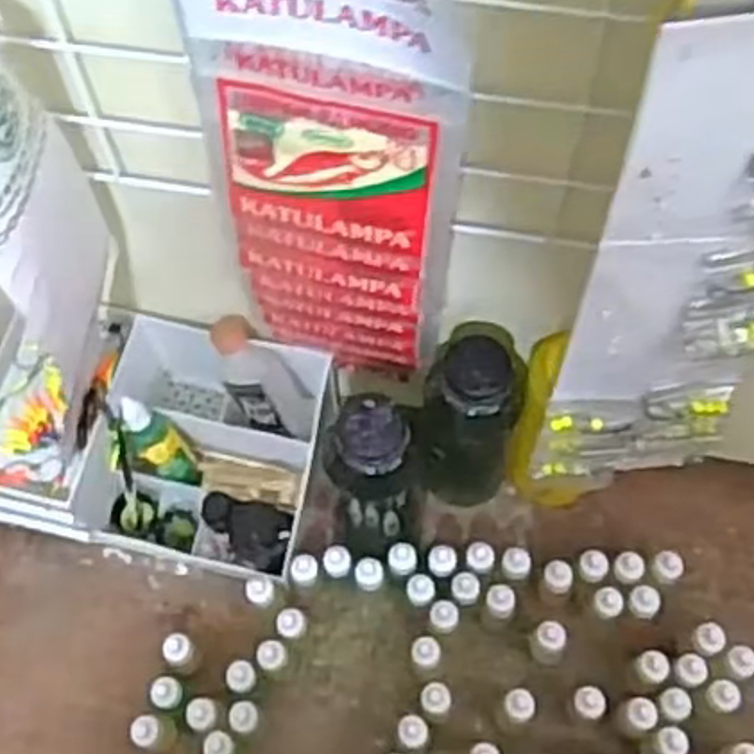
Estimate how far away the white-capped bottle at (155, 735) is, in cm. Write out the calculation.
Edges: (128, 732), (176, 732)
True span ≈ 3.1 cm
Span in pixels = 176 − 128 = 48 px
Focal length ≈ 1080 px
Distance = focal length × true span ÷ span in pixels = 1080 × 3.1 ÷ 48 = 69.8 cm
